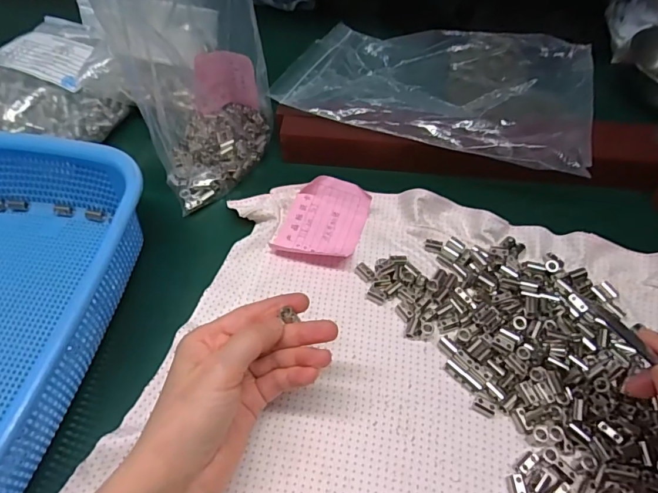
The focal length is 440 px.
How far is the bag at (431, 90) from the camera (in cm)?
45.3
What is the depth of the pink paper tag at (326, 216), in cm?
37.8
